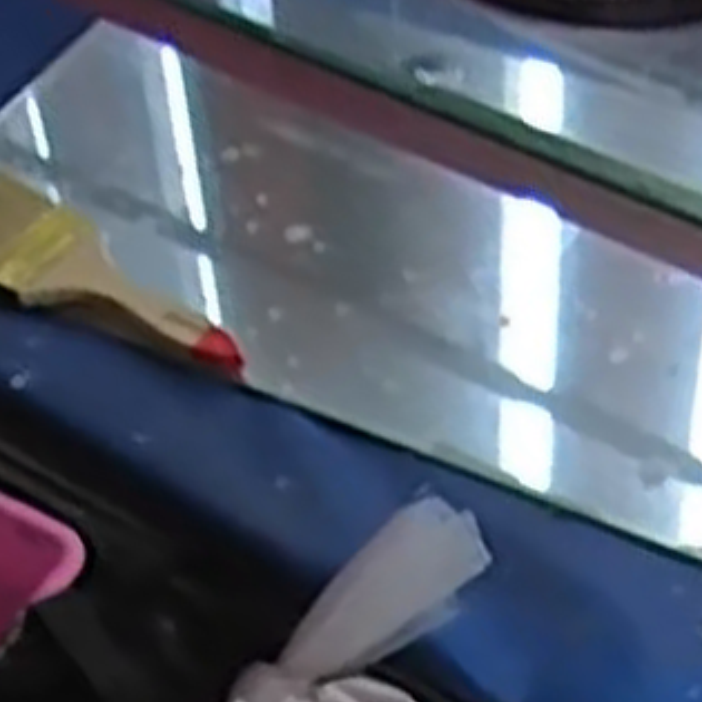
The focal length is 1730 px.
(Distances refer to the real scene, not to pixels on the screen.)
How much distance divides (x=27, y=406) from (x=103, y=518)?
7.4 cm

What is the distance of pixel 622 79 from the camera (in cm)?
98.4

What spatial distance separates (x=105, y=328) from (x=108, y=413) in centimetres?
5.5

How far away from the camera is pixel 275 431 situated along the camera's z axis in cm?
78.6

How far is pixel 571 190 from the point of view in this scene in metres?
0.480

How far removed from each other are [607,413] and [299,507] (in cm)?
56.9

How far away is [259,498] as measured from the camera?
2.420 feet

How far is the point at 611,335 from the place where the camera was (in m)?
1.250

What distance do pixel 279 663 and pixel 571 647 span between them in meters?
0.116

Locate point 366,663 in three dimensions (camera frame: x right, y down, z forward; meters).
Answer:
(0.006, 0.122, 0.675)

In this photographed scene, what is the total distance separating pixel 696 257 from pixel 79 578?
329 mm

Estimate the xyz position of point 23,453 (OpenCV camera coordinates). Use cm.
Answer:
(-14.4, 4.6, 77.7)

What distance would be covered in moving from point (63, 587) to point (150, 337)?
157 millimetres

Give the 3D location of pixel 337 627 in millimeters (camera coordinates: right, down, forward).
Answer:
(-5, 108, 676)

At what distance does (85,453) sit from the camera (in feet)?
2.531

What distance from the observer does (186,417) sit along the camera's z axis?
79.1 cm

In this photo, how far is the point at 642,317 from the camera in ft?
4.077

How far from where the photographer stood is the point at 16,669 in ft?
2.163
